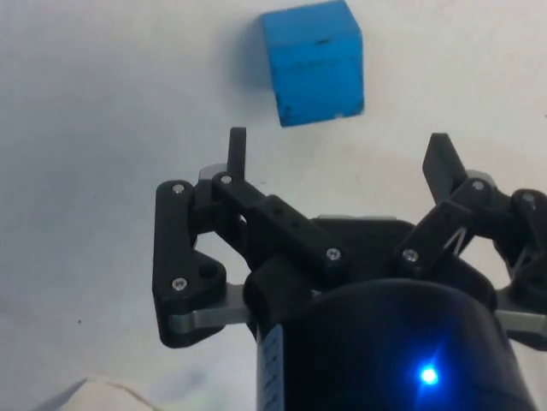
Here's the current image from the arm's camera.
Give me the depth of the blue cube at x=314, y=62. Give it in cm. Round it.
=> The depth is 28 centimeters.
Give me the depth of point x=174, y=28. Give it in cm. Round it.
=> The depth is 31 centimeters.
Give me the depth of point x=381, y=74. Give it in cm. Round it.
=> The depth is 34 centimeters.
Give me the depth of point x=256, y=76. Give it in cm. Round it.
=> The depth is 34 centimeters.
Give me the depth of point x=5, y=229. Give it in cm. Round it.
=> The depth is 40 centimeters.
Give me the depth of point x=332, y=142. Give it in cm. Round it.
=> The depth is 37 centimeters.
